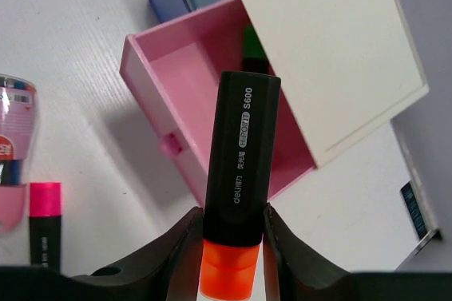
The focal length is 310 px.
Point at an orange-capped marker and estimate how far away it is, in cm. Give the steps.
Position in the image: (247, 103)
Opposite edges: (208, 183), (268, 190)
Size in the image = sqrt((268 - 208)^2 + (190 - 183)^2) = 60 px
Real size: about 2.7 cm
Depth = focal length * real size / size in the image = 310 * 2.7 / 60 = 13.9 cm
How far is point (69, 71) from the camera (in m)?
0.317
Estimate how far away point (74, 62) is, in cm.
32.0
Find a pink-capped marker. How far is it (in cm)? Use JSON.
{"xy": [45, 215], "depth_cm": 29.4}
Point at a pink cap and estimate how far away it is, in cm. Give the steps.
Position in the image: (45, 194)
Opposite edges: (45, 183), (45, 216)
Size in the image = 216 - 183 = 33 px
Real size: about 3.2 cm
Depth = focal length * real size / size in the image = 310 * 3.2 / 33 = 30.1 cm
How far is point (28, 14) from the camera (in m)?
0.302
